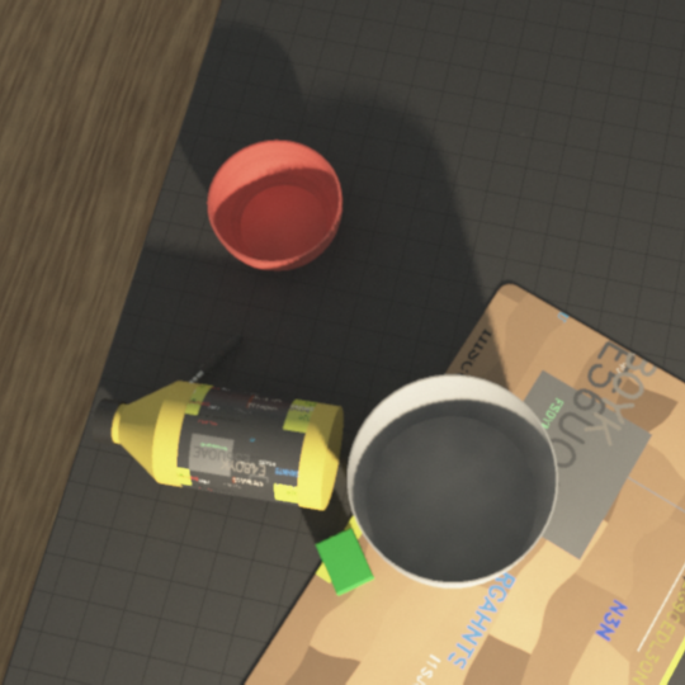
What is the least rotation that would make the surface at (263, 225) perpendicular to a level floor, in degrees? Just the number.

90

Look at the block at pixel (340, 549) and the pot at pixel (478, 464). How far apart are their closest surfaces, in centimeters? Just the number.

1.0

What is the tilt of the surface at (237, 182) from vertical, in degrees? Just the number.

20

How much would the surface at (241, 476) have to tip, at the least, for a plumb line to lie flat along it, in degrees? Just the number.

43

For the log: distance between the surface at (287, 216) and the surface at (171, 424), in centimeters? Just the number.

18.9

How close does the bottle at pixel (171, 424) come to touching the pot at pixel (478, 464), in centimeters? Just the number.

2.0

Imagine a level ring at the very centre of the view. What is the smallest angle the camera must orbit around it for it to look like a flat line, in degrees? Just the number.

72

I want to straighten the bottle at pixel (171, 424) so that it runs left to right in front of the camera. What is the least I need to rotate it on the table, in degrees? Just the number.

11

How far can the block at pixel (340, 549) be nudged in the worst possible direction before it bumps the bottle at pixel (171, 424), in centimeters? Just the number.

1.9

